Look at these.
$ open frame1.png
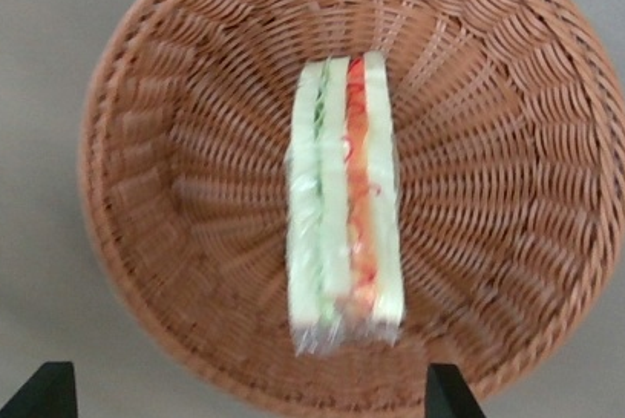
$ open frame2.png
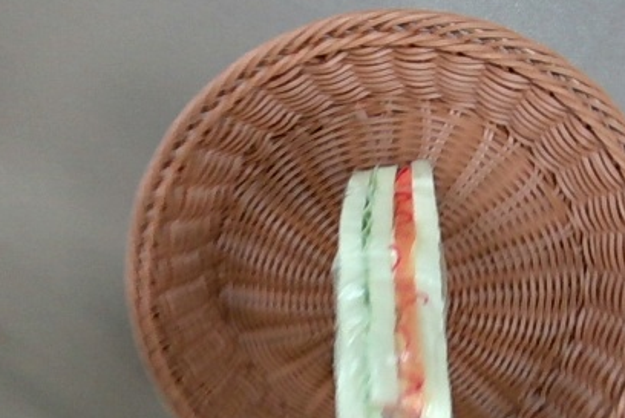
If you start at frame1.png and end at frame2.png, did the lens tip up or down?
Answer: up
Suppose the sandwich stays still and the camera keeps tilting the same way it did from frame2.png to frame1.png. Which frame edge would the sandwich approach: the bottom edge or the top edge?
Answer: the top edge
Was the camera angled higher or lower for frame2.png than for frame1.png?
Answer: higher
